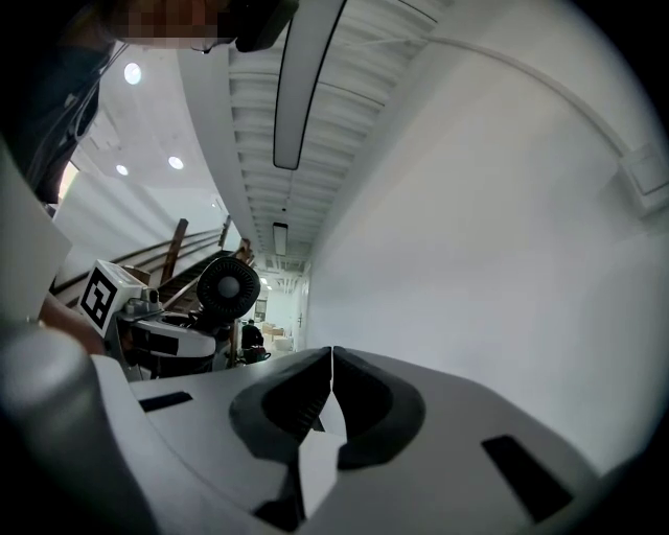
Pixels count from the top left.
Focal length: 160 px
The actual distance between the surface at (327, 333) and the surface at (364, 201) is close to 1.19 m.
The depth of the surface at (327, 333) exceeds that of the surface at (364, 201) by 0.45 m.
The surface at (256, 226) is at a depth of 2.46 m.
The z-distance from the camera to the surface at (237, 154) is 1.16 m.
